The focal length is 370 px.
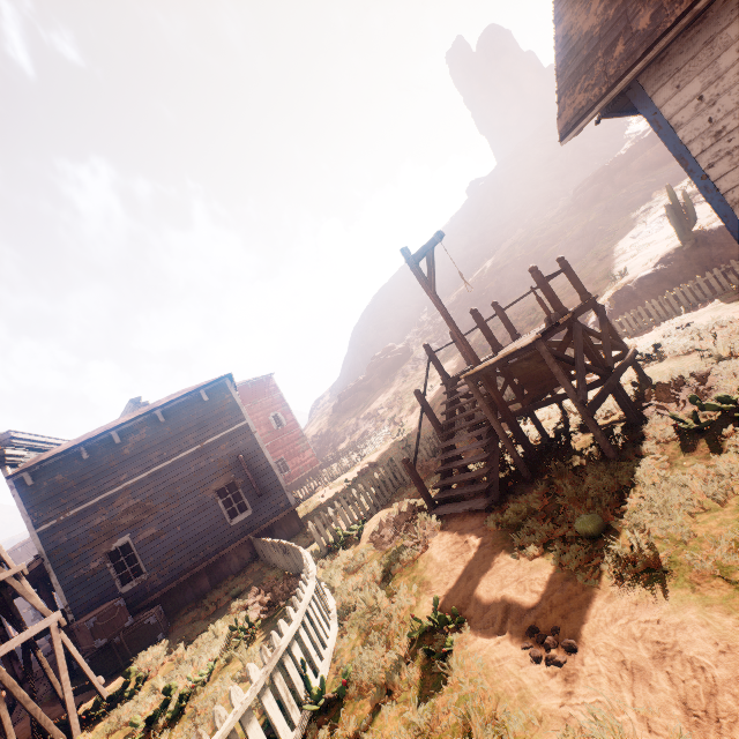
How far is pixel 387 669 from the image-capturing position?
14.4ft

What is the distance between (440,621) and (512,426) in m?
4.67

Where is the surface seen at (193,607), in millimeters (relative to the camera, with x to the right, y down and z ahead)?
(-6225, 8429, 13062)

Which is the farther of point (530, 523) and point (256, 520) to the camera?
point (256, 520)

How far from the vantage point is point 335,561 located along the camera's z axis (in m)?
9.12

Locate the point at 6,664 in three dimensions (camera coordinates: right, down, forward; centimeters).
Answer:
(-1144, 929, 1164)

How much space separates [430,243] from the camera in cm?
784

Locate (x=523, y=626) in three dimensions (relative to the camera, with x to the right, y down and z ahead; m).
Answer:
(1.62, 2.70, 3.88)

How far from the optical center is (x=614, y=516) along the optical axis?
4578 mm

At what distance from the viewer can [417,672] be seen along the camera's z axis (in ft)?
13.3

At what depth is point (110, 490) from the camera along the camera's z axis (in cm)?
1368

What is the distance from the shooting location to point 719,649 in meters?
2.66

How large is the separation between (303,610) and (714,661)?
439 centimetres

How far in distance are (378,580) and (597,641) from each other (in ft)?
13.7

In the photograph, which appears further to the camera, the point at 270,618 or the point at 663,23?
the point at 270,618

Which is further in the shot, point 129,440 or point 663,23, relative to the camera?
point 129,440

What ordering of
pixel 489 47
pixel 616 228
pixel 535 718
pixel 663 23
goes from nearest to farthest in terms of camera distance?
1. pixel 535 718
2. pixel 663 23
3. pixel 616 228
4. pixel 489 47

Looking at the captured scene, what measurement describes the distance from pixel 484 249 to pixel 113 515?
63.5m

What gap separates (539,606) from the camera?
4.02 meters

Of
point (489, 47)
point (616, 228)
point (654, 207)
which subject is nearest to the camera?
point (654, 207)

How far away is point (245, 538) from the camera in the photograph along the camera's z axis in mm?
14328

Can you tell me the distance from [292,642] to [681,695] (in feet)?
13.2

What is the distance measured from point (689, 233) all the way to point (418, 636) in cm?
1946
